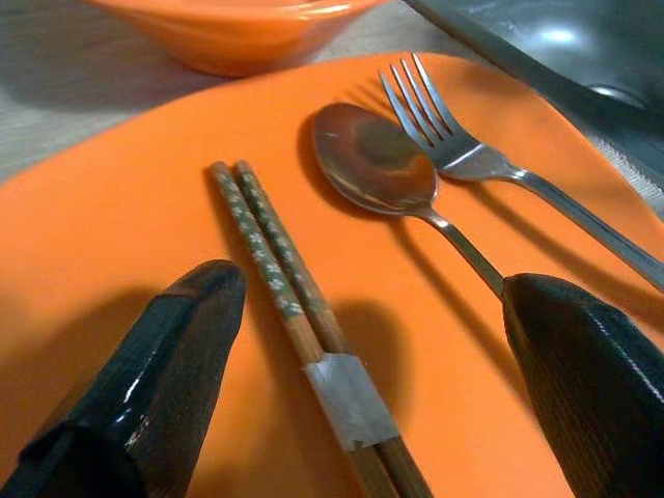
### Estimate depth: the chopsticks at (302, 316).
0.114 m

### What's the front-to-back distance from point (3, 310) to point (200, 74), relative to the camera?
0.083 m

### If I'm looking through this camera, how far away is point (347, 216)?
0.146 m

